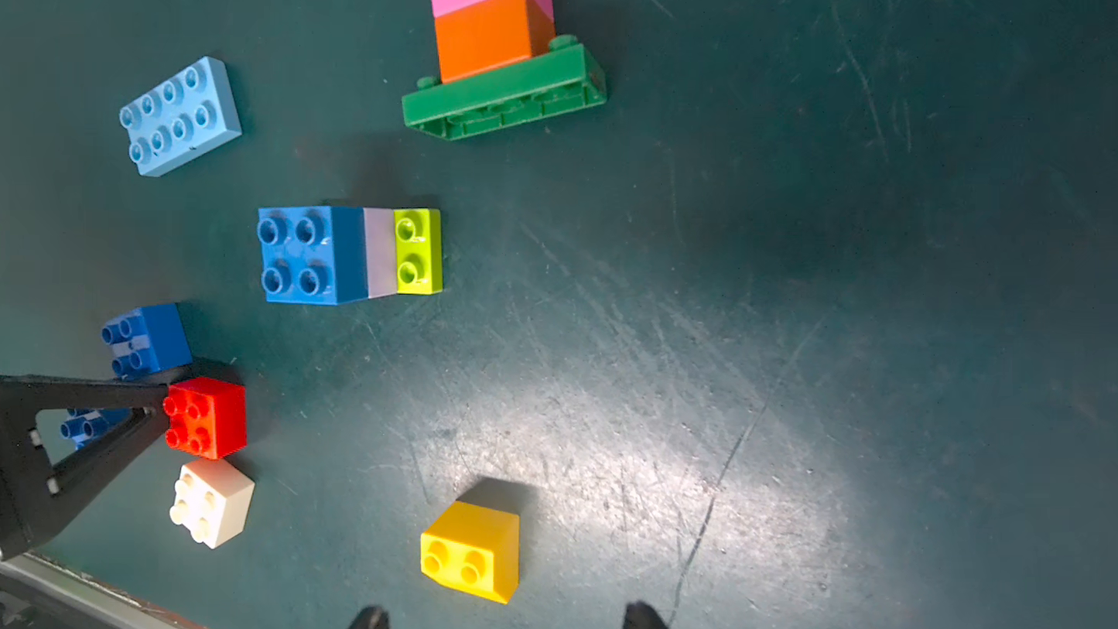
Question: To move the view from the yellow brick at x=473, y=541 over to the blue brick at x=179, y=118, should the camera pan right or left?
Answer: left

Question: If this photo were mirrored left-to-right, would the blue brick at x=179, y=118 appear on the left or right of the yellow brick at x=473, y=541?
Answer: right

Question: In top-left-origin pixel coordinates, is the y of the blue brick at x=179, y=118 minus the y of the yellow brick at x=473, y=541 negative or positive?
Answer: negative

